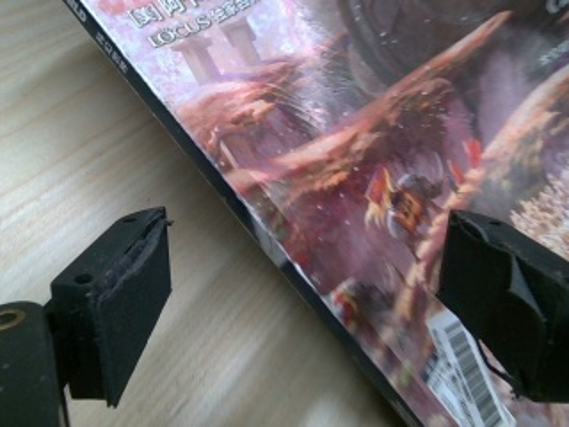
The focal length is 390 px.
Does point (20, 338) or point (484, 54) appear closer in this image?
point (20, 338)

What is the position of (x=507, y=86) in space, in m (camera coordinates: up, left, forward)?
(0.050, -0.087, 0.152)

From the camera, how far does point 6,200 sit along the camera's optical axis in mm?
118

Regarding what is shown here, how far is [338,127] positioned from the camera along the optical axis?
0.119 metres

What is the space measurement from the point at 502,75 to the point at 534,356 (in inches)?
4.90

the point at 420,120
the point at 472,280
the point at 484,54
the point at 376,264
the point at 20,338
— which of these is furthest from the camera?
the point at 484,54

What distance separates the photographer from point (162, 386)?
10.7 cm

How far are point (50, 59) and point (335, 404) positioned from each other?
6.48 inches

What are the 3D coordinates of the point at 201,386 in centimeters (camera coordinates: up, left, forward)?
(-5.0, 2.4, 11.0)

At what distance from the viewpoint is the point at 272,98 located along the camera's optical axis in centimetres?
11.2

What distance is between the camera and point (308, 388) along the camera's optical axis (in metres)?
0.119

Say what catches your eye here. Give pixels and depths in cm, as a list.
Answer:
- magazine (393, 114): 12.8 cm

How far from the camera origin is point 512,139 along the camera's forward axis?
0.146m

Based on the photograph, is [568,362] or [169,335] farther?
[169,335]

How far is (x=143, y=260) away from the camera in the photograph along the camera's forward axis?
75 millimetres

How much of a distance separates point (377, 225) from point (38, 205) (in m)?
0.105

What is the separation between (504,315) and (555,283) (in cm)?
1.3

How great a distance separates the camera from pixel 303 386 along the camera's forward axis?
119mm
